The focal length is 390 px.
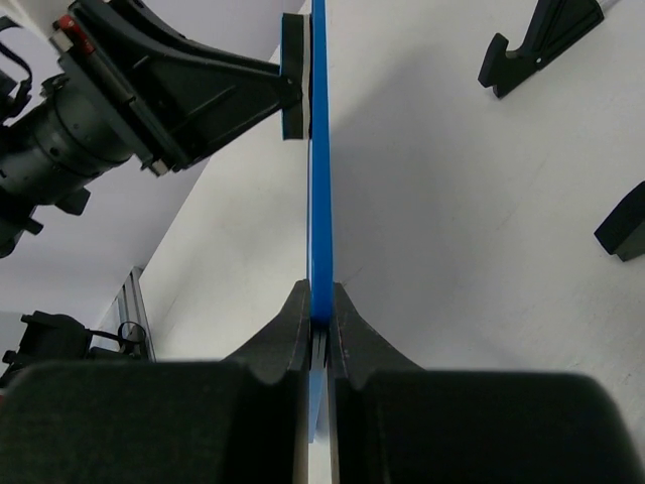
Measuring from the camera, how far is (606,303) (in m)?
0.179

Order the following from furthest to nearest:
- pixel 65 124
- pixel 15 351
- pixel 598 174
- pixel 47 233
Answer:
pixel 47 233
pixel 15 351
pixel 65 124
pixel 598 174

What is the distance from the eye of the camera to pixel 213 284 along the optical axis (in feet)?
1.592

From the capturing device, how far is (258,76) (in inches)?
9.26

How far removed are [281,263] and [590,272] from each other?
26.5cm

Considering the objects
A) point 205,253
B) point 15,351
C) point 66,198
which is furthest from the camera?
point 205,253

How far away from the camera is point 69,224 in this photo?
0.701 meters

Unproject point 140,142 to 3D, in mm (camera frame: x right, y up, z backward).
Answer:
(-110, 63, -235)

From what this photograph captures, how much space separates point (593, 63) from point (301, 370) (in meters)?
0.267

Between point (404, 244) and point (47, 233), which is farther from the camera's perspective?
point (47, 233)

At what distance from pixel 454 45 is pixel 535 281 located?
0.234 meters

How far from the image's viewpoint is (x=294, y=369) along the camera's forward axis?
7.3 centimetres

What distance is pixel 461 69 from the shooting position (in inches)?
12.53

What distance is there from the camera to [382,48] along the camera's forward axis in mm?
427

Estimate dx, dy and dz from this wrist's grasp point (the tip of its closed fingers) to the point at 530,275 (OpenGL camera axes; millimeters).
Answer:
(112, 2, -59)

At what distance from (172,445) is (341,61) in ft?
1.709

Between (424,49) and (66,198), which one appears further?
(424,49)

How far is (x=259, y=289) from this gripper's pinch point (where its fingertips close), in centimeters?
26.1

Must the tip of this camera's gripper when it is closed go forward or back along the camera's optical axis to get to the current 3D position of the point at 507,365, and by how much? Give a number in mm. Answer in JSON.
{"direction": "forward", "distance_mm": 49}

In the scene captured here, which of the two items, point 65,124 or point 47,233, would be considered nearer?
point 65,124

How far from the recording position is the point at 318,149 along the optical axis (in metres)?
0.129

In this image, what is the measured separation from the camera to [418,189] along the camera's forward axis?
0.296 metres

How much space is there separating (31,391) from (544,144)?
0.266m

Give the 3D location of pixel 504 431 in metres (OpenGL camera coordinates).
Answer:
(0.014, -0.014, -0.031)

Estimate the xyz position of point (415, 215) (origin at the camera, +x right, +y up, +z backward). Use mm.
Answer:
(67, 23, -288)

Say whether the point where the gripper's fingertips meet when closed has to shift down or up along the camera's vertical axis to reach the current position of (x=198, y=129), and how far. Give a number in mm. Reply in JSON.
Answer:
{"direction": "up", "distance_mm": 91}

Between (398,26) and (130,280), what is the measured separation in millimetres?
641
